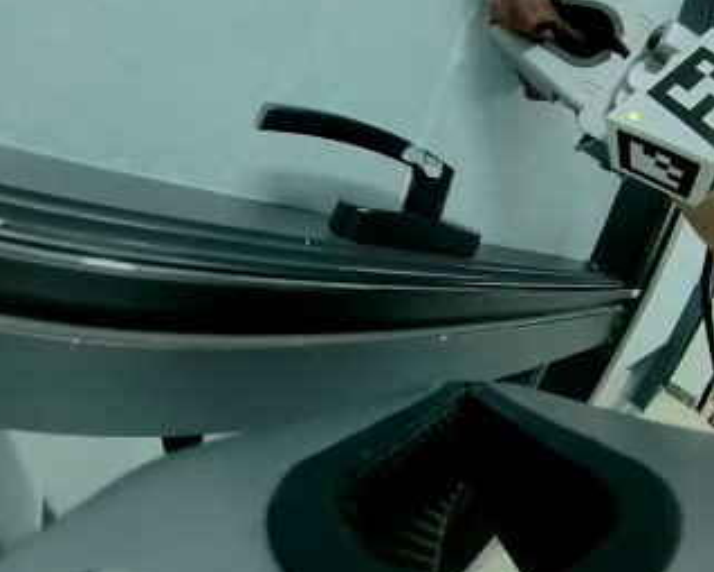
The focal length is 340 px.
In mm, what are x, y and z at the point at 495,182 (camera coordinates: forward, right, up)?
(289, 127, 97)

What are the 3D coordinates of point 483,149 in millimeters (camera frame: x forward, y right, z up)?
(265, 107, 120)

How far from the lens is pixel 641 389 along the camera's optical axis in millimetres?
1833

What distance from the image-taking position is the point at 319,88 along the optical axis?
19.6 cm

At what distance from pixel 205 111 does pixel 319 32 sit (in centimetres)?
8.2

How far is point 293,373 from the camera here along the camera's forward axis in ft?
0.655

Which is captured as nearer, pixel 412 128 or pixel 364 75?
pixel 364 75

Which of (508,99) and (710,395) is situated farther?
(710,395)

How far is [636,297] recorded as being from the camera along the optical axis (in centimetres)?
42.9

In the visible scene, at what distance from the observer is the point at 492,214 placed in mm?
307

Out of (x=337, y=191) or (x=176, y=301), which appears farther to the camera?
(x=337, y=191)

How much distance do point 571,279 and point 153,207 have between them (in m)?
0.381

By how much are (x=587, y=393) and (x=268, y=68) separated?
662mm

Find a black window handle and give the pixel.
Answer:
(351, 137)

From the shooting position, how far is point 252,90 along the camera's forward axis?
0.606 feet

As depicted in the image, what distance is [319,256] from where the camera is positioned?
0.594ft

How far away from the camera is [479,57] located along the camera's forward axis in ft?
0.713

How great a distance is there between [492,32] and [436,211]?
14.5 cm
